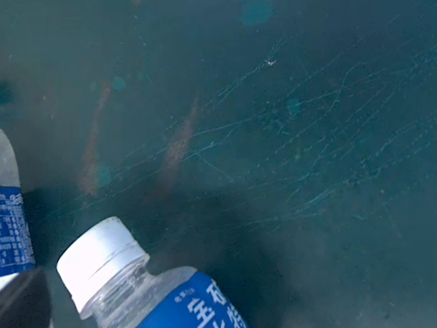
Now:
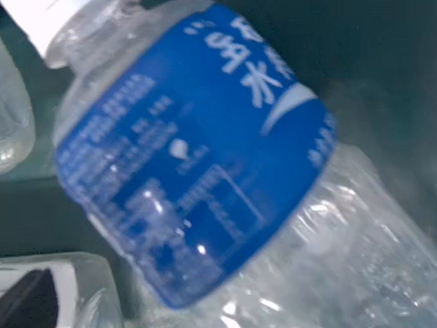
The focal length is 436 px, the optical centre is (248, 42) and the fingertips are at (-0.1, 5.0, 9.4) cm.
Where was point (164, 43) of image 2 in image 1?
[160, 308]
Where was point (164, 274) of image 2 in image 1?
out of view
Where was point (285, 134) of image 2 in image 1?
out of view
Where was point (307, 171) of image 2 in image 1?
out of view
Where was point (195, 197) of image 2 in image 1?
out of view
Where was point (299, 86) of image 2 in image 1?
out of view
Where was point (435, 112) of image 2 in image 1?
out of view
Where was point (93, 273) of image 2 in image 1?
out of view
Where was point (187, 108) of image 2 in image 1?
out of view
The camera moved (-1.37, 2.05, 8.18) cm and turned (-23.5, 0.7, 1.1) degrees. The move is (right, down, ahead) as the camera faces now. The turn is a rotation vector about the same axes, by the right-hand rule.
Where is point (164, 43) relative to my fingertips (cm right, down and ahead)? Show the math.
In image 1: (160, 308)
Lens distortion: small, but non-square pixels can throw off triangulation
Estimated depth ≈ 9.6 cm
Right of the camera = (x − centre x) × depth / focal length = (164 − 248) × 9.6 / 436 = -1.8 cm
Down from the camera = (y − centre y) × depth / focal length = (43 − 42) × 9.6 / 436 = 0.0 cm
From the fingertips = (right, down, depth) − fingertips = (-1.8, 0.0, 9.6) − (-0.1, 5.0, 9.4) = (-1.7, -5.0, 0.2) cm
If I closed now, would that point be between the fingertips? no
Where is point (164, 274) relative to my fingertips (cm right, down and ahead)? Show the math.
In image 1: out of view, so can't triangulate
Estimated depth ≈ 9.2 cm
Right of the camera ≈ -1.8 cm
Down from the camera ≈ 4.6 cm
From the fingertips = (right, down, depth) − fingertips = (-1.8, 4.6, 9.2) − (-0.1, 5.0, 9.4) = (-1.7, -0.4, -0.2) cm
If I closed now, would that point be between the fingertips? yes
